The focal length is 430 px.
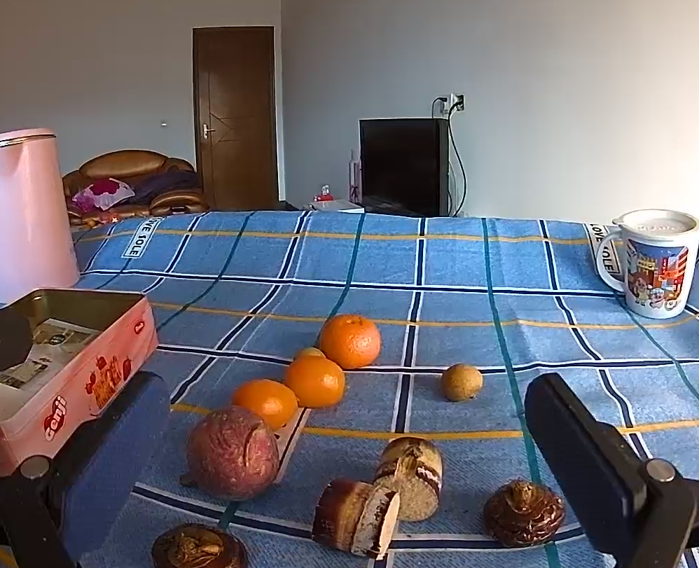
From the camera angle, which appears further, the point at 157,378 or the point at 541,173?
the point at 541,173

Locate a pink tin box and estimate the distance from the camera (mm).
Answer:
(61, 400), 218 mm

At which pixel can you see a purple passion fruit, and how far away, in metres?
(234, 460), 0.182 metres

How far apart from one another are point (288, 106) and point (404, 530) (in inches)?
173.40

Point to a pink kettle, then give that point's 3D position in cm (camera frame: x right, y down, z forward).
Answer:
(23, 214), at (-40.1, -7.7, 41.3)

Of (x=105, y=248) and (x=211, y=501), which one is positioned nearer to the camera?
(x=211, y=501)

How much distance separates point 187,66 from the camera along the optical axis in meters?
3.772

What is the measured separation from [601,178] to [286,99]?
3660 millimetres

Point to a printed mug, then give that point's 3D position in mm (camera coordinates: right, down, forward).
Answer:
(656, 262), at (301, -15, 344)

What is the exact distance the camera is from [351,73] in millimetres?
2627

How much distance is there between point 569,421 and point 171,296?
17.67 inches

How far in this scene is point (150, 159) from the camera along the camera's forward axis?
3.582 metres

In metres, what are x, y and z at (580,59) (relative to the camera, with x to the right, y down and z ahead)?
(0.739, -0.696, 1.087)

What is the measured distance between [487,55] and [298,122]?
2.687m

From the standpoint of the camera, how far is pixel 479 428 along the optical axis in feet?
0.814

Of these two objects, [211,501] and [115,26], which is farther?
[115,26]

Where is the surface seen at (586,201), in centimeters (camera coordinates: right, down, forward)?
(76.6, -25.4, 122.0)

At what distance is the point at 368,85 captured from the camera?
245.4 cm

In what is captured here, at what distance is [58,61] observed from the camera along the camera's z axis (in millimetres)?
3135

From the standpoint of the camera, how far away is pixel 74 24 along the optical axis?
10.084 ft

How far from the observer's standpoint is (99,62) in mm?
3338
